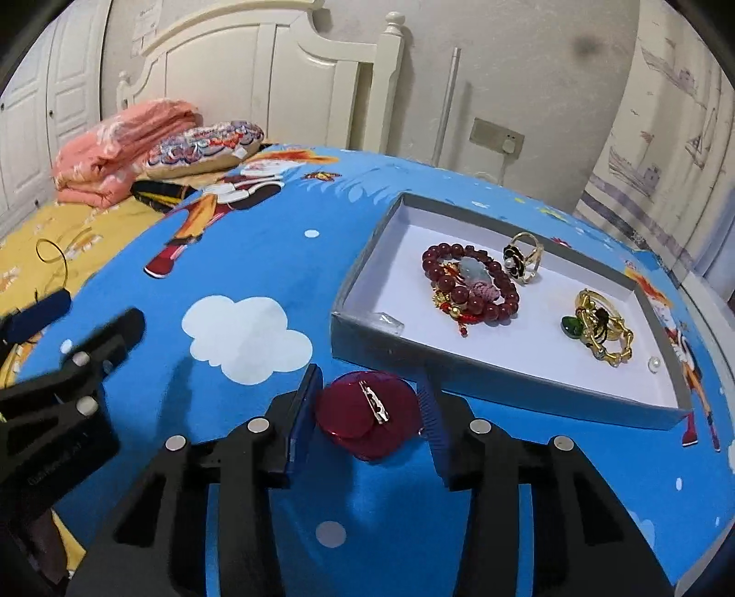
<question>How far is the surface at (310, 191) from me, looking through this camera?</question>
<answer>The camera is 0.300 m from the surface at (310, 191).</answer>
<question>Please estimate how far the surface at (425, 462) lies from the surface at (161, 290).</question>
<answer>Just about 0.202 m.</answer>
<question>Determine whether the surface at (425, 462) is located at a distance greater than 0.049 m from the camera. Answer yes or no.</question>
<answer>yes</answer>
